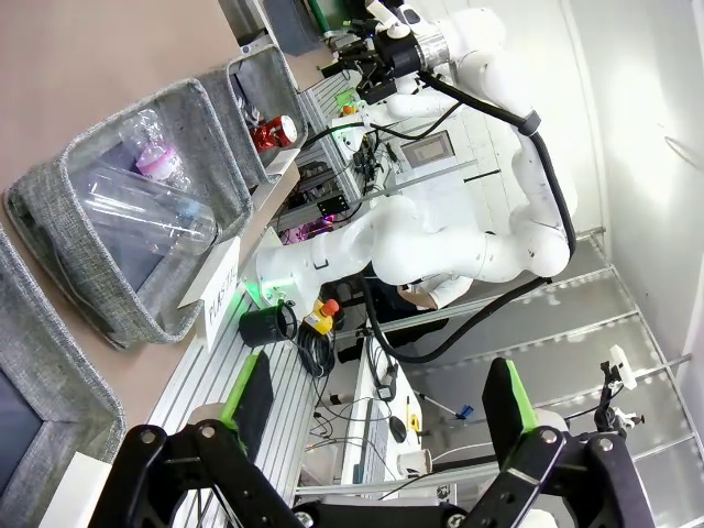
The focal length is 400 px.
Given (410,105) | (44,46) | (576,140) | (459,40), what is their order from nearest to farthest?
(44,46) → (459,40) → (410,105) → (576,140)

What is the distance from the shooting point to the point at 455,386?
2877 millimetres

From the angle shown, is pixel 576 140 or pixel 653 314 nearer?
pixel 653 314

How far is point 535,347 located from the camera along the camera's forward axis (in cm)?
279.5

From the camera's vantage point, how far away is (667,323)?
219.4cm

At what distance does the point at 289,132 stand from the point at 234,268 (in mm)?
273

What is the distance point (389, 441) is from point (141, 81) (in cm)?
109.3

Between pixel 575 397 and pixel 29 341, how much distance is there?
2.896 m

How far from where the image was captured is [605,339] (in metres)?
2.537

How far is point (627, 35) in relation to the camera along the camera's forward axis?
182.6 centimetres

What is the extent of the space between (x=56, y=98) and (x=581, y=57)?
135.13 inches

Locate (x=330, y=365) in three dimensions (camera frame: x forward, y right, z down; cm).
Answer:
(113.4, -6.2, 27.8)

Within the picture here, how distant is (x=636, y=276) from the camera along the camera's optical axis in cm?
261.0

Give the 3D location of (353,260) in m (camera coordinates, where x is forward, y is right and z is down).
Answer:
(0.867, 0.004, -0.021)

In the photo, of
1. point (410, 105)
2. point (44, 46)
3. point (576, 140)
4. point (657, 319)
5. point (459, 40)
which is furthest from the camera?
point (576, 140)

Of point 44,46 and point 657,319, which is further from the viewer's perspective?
point 657,319

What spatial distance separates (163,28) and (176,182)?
31.4 cm

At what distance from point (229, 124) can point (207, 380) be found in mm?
453

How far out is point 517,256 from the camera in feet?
2.457

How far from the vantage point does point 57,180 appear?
0.836 feet

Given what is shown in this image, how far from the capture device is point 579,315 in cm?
279.4

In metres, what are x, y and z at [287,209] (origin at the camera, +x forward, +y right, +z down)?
(2.150, -0.352, -0.330)
